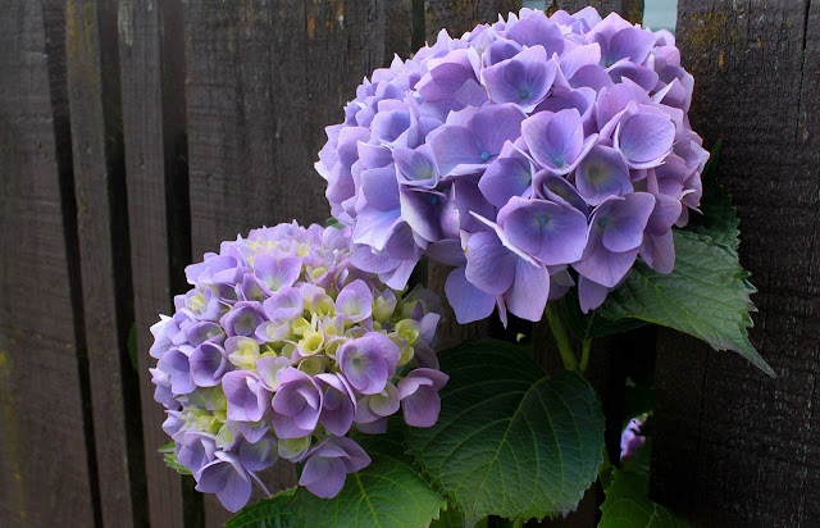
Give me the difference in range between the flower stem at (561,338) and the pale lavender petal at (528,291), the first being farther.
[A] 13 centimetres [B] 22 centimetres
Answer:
A
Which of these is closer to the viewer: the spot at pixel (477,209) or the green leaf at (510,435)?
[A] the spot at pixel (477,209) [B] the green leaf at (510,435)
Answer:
A
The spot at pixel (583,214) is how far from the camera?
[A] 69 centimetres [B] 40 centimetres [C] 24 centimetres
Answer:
B
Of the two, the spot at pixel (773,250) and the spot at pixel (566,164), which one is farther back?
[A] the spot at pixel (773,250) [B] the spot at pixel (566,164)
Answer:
A
